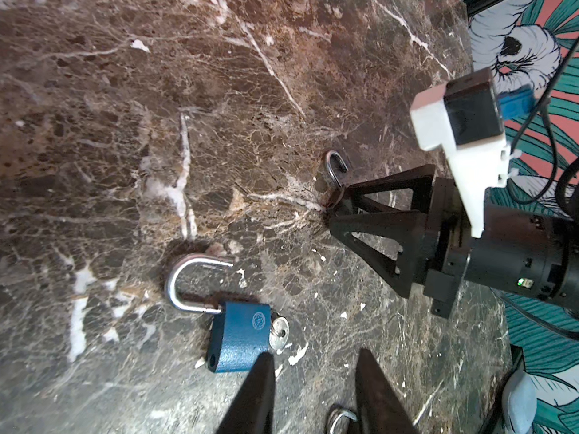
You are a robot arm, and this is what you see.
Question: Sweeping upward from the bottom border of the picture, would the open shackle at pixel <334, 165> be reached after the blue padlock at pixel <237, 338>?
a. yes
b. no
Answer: a

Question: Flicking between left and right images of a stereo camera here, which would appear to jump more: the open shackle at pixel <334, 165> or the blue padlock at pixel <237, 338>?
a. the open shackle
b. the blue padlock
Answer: b

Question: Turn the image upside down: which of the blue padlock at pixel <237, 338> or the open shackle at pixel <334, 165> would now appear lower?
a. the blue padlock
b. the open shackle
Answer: b

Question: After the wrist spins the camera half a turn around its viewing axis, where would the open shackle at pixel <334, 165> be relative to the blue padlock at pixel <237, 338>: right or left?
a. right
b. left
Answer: b

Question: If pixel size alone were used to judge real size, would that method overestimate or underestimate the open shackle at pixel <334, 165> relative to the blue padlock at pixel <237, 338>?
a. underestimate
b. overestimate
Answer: a

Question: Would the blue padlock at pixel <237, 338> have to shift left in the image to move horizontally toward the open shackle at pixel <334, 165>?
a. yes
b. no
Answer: b

